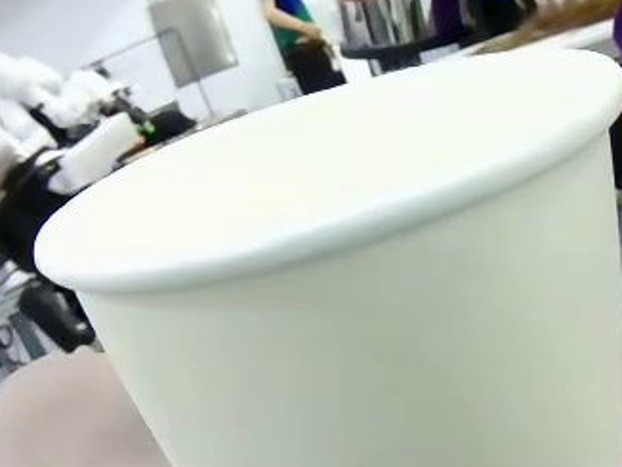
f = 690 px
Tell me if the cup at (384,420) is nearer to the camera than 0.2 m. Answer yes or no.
Yes

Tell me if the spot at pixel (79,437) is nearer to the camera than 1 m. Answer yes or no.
Yes

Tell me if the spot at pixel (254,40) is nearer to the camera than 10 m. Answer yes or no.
Yes

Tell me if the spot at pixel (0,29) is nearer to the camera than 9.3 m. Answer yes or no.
Yes

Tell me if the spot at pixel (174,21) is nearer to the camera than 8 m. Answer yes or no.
Yes

